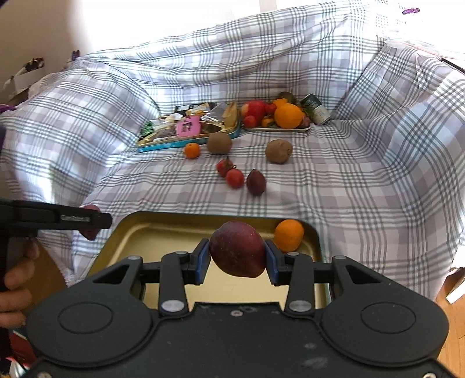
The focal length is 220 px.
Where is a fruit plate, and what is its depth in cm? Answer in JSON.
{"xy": [149, 235], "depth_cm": 33.6}
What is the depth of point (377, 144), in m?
0.383
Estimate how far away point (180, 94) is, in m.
0.669
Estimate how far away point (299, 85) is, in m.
0.580
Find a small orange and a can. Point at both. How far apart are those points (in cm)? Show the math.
Small orange: at (289, 231), depth: about 27.6 cm
Can: at (312, 105), depth: about 57.1 cm
Difference across the image: about 33.6 cm
Depth difference = 57.1 - 27.6 = 29.5 cm
Straight-line distance = sqrt(difference across the image^2 + depth difference^2) = sqrt(33.6^2 + 29.5^2) = 44.7 cm
